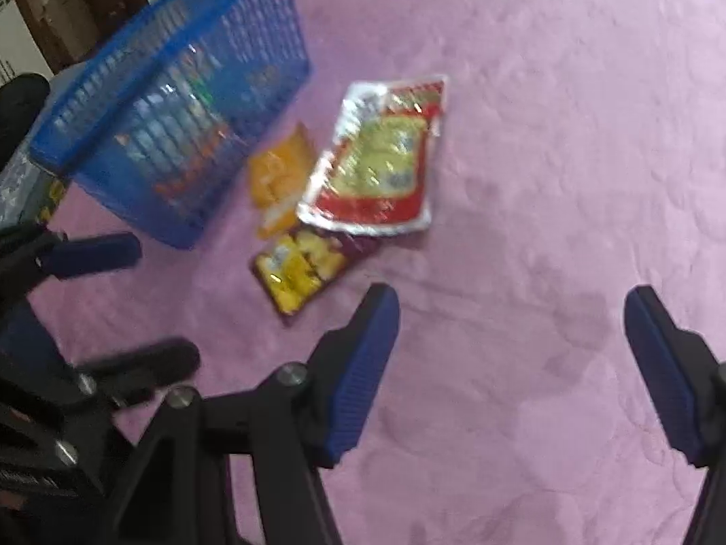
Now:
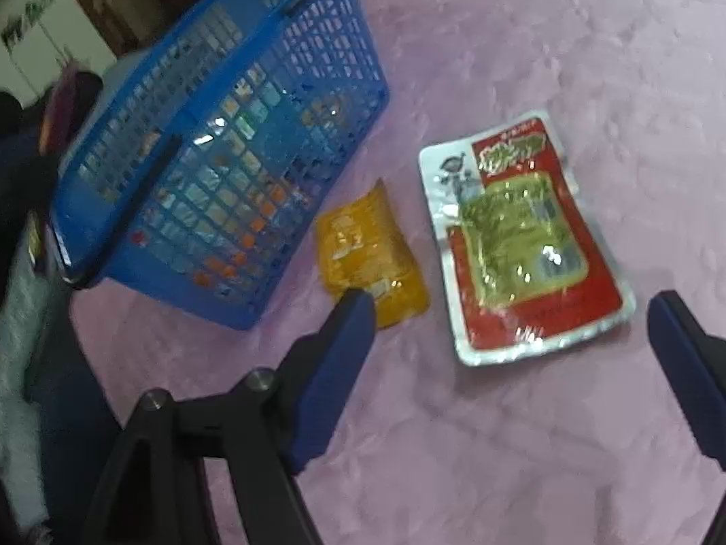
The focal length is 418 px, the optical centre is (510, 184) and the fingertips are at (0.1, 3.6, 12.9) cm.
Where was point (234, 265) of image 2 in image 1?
[182, 188]
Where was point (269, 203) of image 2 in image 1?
[212, 143]
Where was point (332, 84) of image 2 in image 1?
[264, 60]
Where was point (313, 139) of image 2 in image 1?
[249, 96]
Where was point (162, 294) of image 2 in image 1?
[123, 200]
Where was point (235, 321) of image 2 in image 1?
[180, 239]
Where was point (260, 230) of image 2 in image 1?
[204, 164]
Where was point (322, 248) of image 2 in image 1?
[253, 176]
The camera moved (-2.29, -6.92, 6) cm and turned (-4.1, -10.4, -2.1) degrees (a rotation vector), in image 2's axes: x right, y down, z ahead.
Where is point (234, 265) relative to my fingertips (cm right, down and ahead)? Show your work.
Same point in image 1: (182, 188)
Lens distortion: too large to triangulate
Estimated depth ~ 19.7 cm
Right of the camera ~ -15.7 cm
Down from the camera ~ 4.6 cm
From the fingertips = (right, down, depth) - fingertips = (-15.7, 4.6, 19.7) - (0.1, 3.6, 12.9) = (-15.8, 1.0, 6.8) cm
Between the fingers? no
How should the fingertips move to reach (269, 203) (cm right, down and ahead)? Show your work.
Same point in image 1: (212, 143)
Lens distortion: too large to triangulate
Estimated depth ~ 21.8 cm
Right of the camera ~ -14.3 cm
Down from the camera ~ 1.1 cm
From the fingertips = (right, down, depth) - fingertips = (-14.3, 1.1, 21.8) - (0.1, 3.6, 12.9) = (-14.4, -2.5, 8.9) cm
Between the fingers? no
